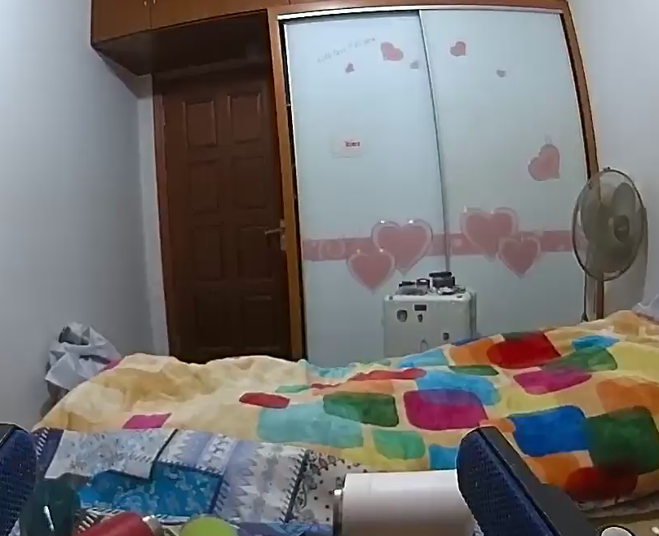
Operator: Is the spot at [230, 199] nearer the camera than the spot at [421, 97], or is it the reverse?
Robot: The spot at [421, 97].
Operator: Would you say the spot at [652, 99] lies more than 2.5ft from where the camera is? Write 1 for yes and 0 for no.
Robot: 1
Operator: From this vantage point, how far off is the spot at [469, 234]? Roughly is fine.
Robot: Approx. 8ft.
Operator: How far do you reckon the spot at [12, 208] is from the spot at [469, 234]? Roughly is fine.
Robot: Approx. 7ft.
